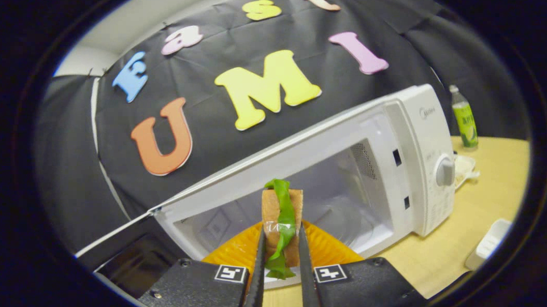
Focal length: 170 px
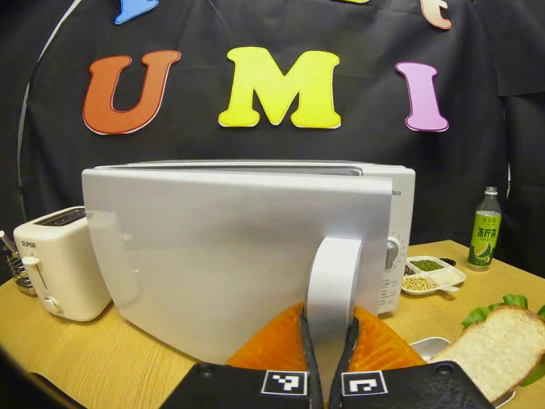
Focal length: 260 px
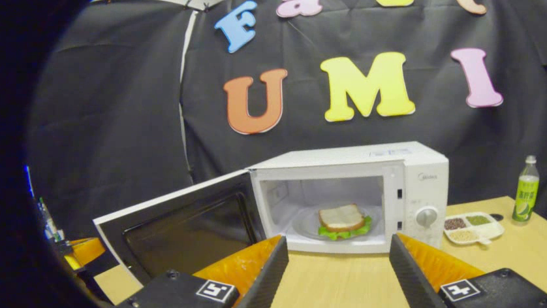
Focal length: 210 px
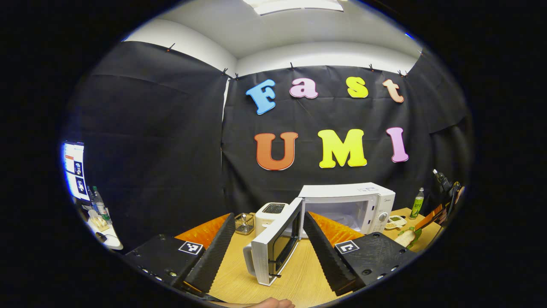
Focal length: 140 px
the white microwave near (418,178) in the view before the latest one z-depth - 0.29 meters.
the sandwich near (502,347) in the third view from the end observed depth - 0.11 meters.
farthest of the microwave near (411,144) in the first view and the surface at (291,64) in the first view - The surface at (291,64) in the first view.
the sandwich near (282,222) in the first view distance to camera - 0.12 meters.
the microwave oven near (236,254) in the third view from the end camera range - 0.15 meters.
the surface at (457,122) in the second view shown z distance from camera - 0.65 meters.
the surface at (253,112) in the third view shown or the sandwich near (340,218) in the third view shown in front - The sandwich near (340,218) in the third view shown.
